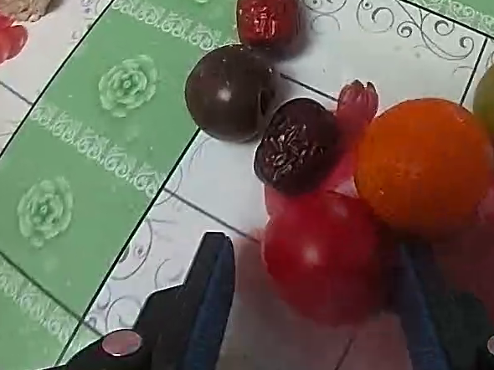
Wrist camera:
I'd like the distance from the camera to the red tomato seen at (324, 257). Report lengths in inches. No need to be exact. 4 inches
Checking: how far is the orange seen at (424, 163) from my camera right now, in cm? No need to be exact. 12 centimeters
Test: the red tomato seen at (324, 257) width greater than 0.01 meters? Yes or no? yes
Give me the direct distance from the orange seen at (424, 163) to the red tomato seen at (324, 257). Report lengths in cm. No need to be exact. 3 centimeters
